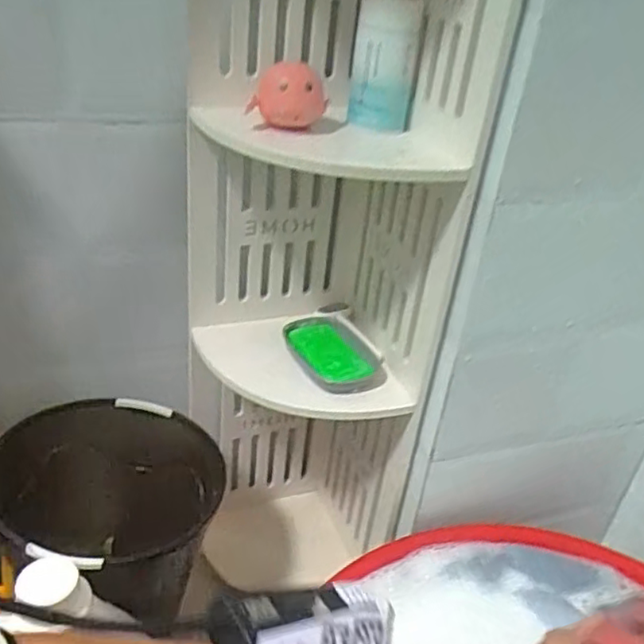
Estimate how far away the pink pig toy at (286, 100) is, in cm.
55.8
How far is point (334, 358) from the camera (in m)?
0.695
